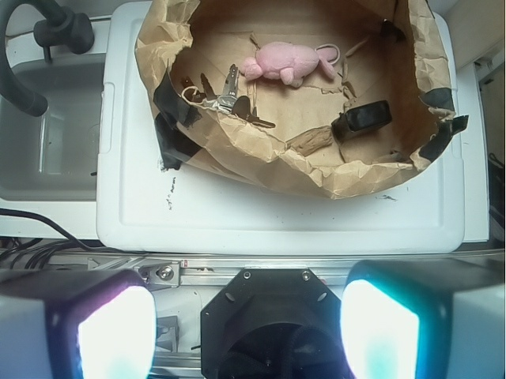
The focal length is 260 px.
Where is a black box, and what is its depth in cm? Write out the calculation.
Location: (363, 120)
Edges: (332, 130), (389, 109)
Span in pixels = √((389 - 332)² + (130 - 109)²) = 61 px
Physical span ≈ 5.6 cm
Depth = focal length × physical span / span in pixels = 260 × 5.6 / 61 = 23.9 cm
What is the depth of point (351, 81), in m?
0.286
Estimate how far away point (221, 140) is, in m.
0.177
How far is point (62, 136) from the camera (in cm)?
29.5
